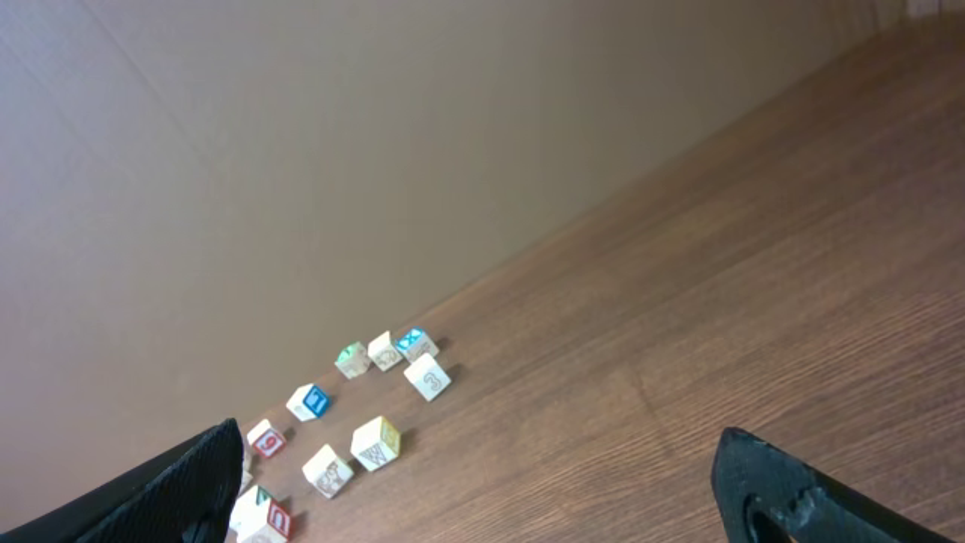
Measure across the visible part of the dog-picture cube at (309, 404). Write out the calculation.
Real span ≈ 4.4 cm
Opposite edges: (295, 390), (321, 416)
Span in pixels = √((321 − 295)² + (416 − 390)²) = 37 px
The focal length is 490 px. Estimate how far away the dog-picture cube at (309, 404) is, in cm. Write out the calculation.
Depth = focal length × real span ÷ span in pixels = 490 × 4.4 ÷ 37 = 58.3 cm
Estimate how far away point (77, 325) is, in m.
0.630
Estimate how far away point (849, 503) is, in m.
0.064
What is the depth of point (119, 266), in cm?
60.5
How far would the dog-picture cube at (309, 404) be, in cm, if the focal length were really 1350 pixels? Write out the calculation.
Depth = focal length × real span ÷ span in pixels = 1350 × 4.4 ÷ 37 = 160.5 cm
